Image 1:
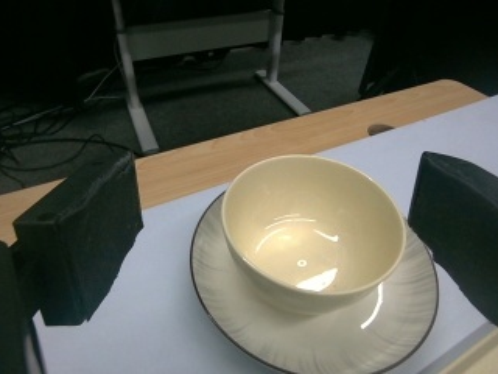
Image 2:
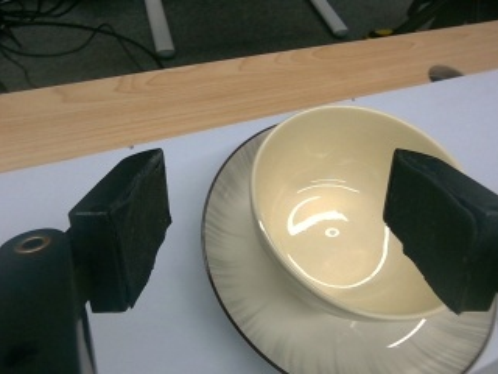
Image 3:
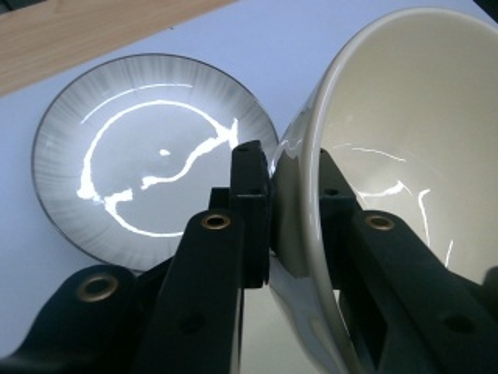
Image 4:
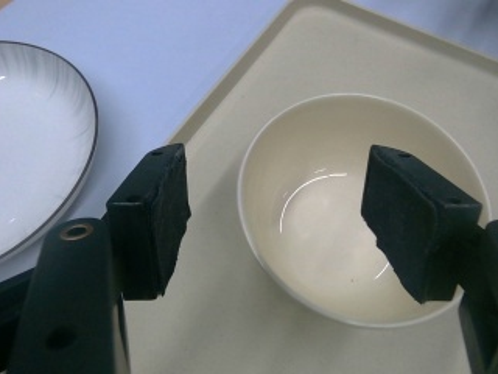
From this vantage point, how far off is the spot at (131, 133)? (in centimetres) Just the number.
26

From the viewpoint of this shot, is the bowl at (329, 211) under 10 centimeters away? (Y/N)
N

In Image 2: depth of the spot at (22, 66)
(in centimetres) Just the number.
117

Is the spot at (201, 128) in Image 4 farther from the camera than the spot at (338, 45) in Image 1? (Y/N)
N

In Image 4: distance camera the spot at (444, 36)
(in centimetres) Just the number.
30

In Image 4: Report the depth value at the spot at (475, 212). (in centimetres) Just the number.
7

